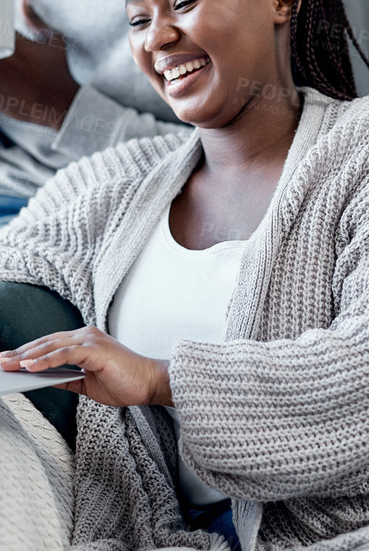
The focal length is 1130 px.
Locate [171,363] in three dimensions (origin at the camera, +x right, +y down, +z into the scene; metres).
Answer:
(-0.01, 0.08, 1.06)

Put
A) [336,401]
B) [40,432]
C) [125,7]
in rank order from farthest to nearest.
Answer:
[125,7]
[40,432]
[336,401]

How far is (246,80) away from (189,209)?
0.17 meters

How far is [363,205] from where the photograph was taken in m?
1.14

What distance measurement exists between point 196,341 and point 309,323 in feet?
0.46

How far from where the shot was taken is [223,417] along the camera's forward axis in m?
1.04

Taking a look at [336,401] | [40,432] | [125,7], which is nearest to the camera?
[336,401]

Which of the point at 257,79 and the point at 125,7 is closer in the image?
the point at 257,79

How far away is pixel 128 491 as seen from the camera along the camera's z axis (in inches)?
48.4

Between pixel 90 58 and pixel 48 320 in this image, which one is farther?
pixel 90 58

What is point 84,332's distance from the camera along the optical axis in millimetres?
1062

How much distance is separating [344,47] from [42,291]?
0.48 m

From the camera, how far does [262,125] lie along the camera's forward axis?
1299mm

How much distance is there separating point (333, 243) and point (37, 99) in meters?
0.72

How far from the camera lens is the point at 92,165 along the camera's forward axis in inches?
57.1

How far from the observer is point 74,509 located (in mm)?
1206

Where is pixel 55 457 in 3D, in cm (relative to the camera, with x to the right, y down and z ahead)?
(-14, 19, 122)

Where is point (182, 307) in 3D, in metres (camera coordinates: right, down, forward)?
(0.00, 0.03, 1.24)

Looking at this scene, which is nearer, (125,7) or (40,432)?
(40,432)

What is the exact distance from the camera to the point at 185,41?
4.08 ft

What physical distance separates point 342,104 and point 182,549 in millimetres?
523

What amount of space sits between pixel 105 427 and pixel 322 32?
0.53m

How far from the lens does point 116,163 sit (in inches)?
56.7
